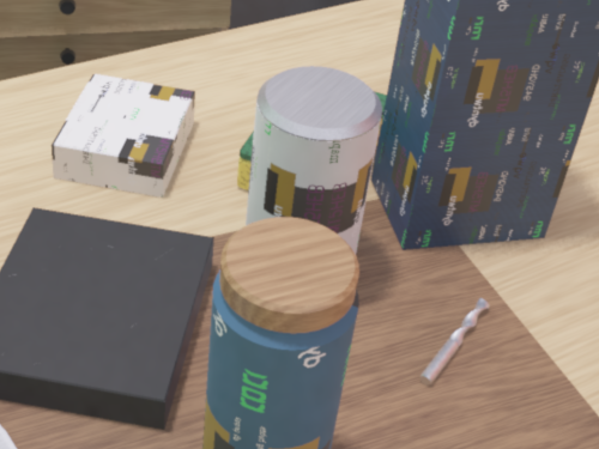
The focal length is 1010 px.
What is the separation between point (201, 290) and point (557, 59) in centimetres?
23.3

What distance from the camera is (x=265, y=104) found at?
0.522 metres

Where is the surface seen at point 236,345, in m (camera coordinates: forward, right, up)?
(0.407, -0.025, -0.048)

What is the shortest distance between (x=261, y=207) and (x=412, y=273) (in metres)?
0.115

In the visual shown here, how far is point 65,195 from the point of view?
0.637 m

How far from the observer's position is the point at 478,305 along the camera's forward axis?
59.3 cm

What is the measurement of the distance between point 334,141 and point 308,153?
0.049 feet

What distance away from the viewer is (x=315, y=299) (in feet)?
1.289

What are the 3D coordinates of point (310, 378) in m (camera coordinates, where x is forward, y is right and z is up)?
(0.414, 0.005, -0.063)

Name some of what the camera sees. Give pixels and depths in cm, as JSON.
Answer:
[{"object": "jar", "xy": [277, 362], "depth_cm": 40.4}, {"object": "can", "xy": [314, 149], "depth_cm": 51.2}, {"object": "box", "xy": [88, 319], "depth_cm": 52.8}]

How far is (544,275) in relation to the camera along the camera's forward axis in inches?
24.66

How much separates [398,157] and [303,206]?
0.354 feet

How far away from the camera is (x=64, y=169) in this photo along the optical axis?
2.105 ft

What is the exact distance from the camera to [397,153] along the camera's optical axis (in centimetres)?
62.4

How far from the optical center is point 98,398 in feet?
1.637
